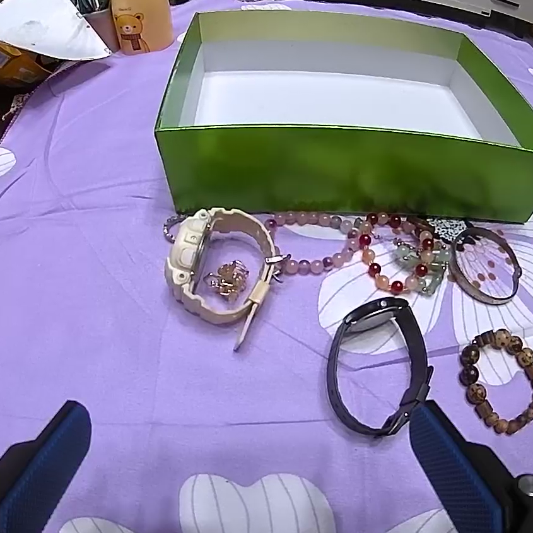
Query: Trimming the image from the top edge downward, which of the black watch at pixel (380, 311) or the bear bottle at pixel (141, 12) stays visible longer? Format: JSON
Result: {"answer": "the black watch"}
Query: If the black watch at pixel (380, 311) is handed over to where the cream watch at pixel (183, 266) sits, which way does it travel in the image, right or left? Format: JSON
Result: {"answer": "left"}
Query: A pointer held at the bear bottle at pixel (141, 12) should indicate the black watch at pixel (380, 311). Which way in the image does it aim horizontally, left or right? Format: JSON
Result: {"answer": "right"}
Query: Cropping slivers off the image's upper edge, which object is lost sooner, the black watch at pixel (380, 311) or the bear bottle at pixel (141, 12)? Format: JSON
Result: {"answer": "the bear bottle"}
